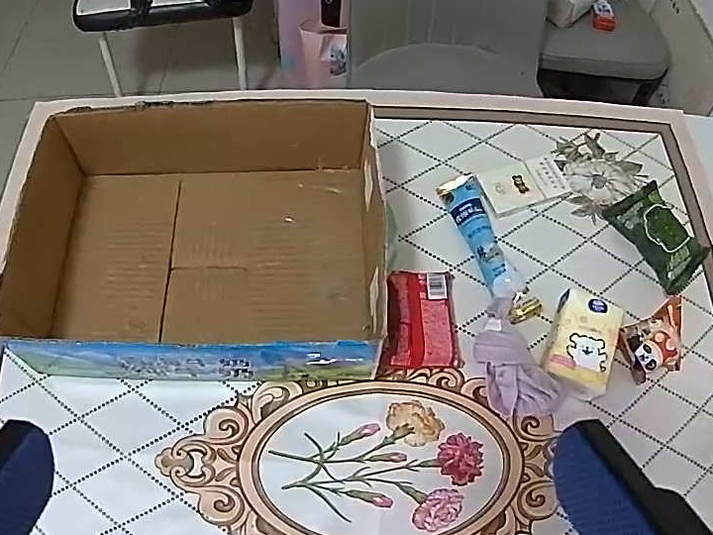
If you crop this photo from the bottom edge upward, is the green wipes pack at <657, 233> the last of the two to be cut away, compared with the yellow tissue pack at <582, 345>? Yes.
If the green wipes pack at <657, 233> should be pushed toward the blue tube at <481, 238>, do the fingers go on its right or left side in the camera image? Right.
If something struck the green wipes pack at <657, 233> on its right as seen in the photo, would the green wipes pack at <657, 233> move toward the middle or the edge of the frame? The middle.
